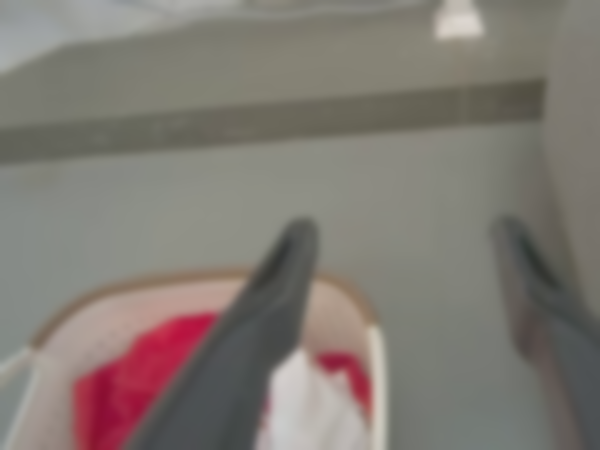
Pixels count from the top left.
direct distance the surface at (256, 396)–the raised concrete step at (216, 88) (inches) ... 26.5
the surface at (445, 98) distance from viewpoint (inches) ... 22.9
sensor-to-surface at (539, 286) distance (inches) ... 3.1
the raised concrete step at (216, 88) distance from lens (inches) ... 27.5
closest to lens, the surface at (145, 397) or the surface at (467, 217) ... surface at (145, 397)
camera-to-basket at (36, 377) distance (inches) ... 16.0
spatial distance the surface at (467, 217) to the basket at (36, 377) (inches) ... 17.5
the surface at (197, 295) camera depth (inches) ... 16.5
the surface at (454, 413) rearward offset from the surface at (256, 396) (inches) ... 12.4
